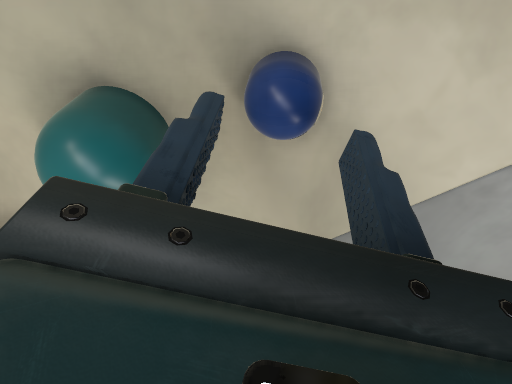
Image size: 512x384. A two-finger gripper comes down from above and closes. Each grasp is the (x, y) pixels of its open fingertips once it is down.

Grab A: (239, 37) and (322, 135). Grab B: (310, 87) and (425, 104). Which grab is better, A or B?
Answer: A

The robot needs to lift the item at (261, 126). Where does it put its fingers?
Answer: [[227, 88], [341, 94]]

